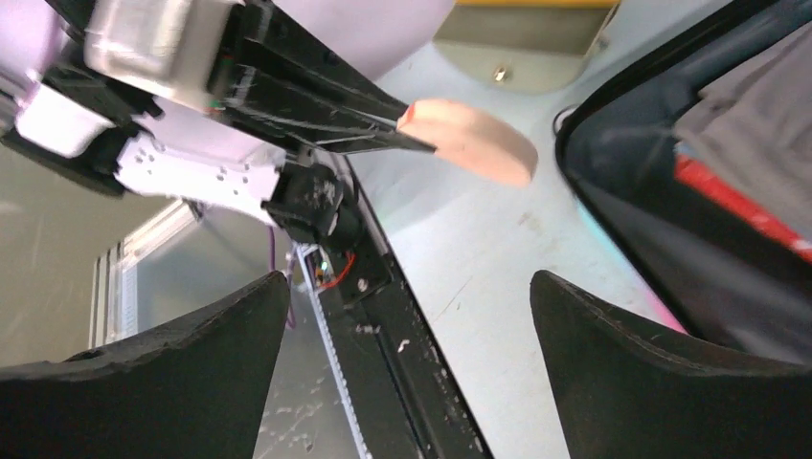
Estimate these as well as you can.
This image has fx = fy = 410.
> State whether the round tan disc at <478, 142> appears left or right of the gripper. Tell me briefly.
The round tan disc at <478, 142>? right.
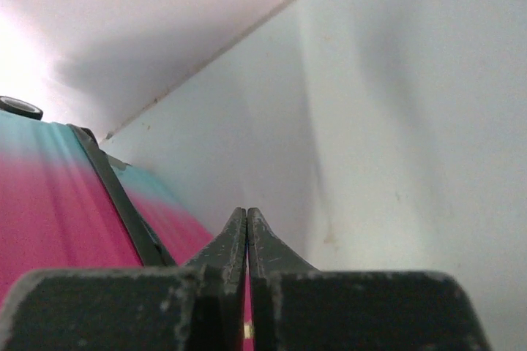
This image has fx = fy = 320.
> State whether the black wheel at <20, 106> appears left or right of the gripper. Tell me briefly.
The black wheel at <20, 106>? left.
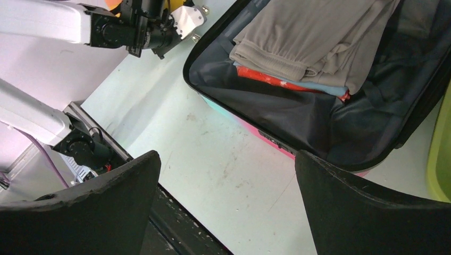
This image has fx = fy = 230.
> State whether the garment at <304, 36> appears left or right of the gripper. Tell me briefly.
The garment at <304, 36>? right.
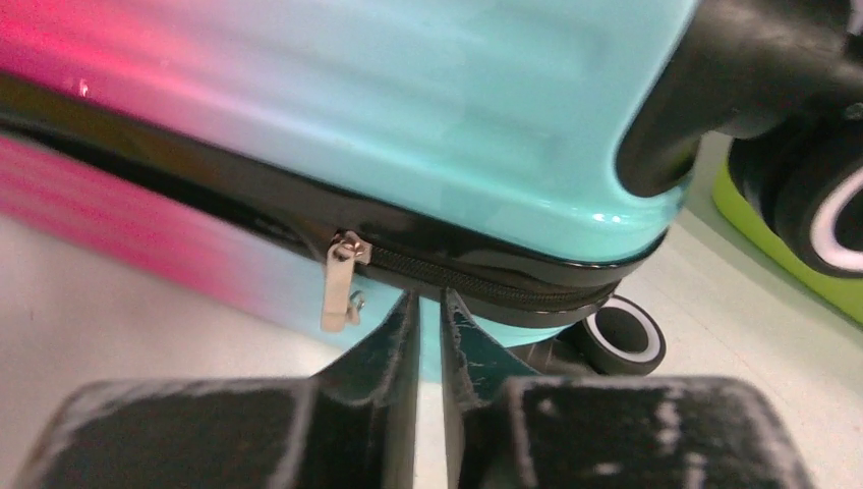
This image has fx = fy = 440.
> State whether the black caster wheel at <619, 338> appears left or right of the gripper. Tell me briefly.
The black caster wheel at <619, 338>? right.
